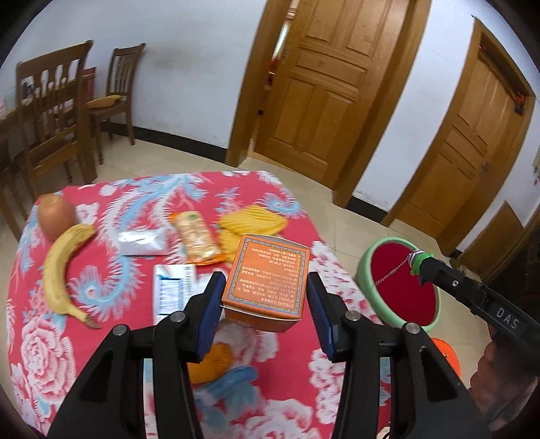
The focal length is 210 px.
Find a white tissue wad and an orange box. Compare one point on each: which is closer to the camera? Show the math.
White tissue wad: at (134, 242), depth ≈ 22.8 cm
Orange box: at (265, 288), depth ≈ 10.6 cm
Comparison: 10.6 < 22.8
Answer: orange box
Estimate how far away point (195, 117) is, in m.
1.35
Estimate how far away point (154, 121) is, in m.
1.41
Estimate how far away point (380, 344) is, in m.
0.06
